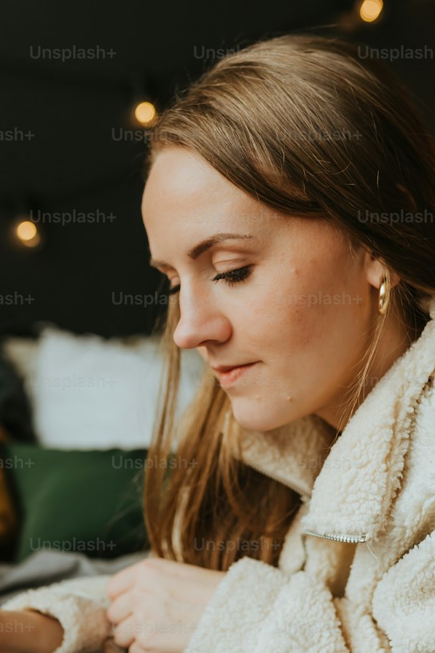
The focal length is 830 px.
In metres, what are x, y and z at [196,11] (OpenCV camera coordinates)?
(-0.06, -0.81, 2.23)

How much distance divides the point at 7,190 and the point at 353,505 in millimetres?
1605

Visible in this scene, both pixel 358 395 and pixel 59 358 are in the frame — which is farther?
pixel 59 358

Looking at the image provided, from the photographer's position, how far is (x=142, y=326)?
7.21 feet

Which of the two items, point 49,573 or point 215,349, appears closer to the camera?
point 215,349

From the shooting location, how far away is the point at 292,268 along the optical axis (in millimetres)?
880

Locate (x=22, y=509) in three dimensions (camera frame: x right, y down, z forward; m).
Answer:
(-0.35, 0.32, 1.43)

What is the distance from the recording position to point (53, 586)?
3.36 feet

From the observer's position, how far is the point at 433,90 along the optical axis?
2349mm

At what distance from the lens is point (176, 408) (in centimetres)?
123

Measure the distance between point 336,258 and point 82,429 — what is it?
90 cm

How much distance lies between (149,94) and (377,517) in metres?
1.60

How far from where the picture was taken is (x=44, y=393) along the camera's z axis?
5.76 ft

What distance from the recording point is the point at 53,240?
2207mm

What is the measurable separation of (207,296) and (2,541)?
0.71 meters

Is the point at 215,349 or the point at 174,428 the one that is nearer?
the point at 215,349

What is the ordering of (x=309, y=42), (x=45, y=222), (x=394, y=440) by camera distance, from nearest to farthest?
1. (x=394, y=440)
2. (x=309, y=42)
3. (x=45, y=222)

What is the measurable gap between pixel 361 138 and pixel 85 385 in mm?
940

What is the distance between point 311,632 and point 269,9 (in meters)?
1.84

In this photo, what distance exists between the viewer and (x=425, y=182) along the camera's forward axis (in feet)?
3.32

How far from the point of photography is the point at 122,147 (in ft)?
7.22

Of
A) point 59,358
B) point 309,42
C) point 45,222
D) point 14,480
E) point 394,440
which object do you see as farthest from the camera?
point 45,222

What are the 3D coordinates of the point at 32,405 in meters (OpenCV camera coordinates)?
(-0.40, 0.17, 1.77)
